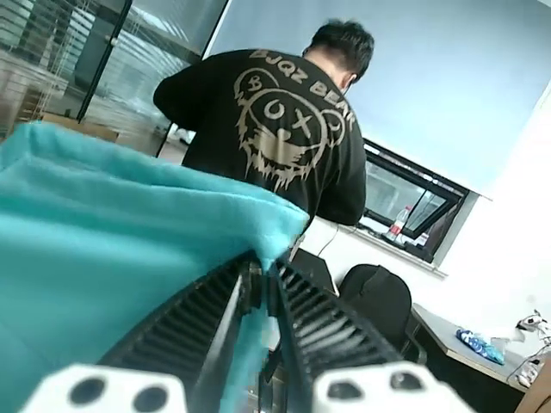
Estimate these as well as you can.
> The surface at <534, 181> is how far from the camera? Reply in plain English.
About 2.10 metres from the camera.
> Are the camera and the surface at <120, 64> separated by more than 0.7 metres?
Yes
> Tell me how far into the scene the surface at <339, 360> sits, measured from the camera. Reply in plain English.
0.09 metres.
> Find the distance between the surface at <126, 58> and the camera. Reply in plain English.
It's roughly 1.78 metres from the lens.
